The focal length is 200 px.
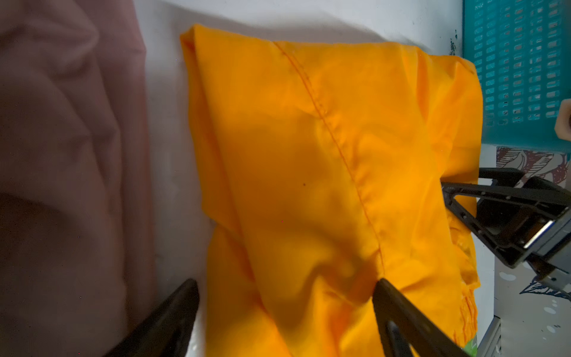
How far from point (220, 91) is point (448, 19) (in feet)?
1.189

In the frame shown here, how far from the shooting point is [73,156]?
2.73 inches

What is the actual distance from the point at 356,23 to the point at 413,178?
0.125 metres

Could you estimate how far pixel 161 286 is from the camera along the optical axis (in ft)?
0.294

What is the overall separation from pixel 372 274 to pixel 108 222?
0.106 metres

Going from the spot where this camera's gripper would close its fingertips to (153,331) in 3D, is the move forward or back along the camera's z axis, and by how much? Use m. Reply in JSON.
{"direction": "back", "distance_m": 0.027}

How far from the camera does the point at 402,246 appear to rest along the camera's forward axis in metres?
0.100

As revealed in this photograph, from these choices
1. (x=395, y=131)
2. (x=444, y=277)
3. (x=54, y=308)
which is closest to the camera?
(x=54, y=308)

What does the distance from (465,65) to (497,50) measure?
0.182m

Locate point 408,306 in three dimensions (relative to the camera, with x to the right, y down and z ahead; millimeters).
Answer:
(44, 44, 72)

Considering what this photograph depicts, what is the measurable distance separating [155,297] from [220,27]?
0.121 metres

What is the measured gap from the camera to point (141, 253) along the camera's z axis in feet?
0.270

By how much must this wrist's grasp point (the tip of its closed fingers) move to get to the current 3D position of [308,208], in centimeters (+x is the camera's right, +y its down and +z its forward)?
(1.0, -3.8, -1.4)

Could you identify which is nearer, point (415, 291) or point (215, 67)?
point (215, 67)

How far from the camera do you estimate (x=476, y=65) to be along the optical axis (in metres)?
0.288

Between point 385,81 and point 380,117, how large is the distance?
1.9 centimetres

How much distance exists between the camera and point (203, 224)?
3.93 inches

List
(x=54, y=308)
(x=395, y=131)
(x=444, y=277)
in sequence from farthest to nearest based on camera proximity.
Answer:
(x=444, y=277)
(x=395, y=131)
(x=54, y=308)

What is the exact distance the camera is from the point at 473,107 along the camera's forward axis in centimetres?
18.0

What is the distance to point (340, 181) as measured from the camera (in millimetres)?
84

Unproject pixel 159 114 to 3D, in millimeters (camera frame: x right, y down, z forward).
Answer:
(-55, -24, 88)

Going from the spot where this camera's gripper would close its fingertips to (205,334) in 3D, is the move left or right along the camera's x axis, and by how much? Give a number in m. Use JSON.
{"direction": "left", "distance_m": 0.035}

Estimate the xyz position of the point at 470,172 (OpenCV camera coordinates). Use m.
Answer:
(0.187, -0.002, 0.201)

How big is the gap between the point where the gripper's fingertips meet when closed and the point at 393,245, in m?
0.056

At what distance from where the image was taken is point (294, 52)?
85 mm

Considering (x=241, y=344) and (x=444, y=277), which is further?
(x=444, y=277)

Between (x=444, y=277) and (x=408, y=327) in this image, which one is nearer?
(x=408, y=327)
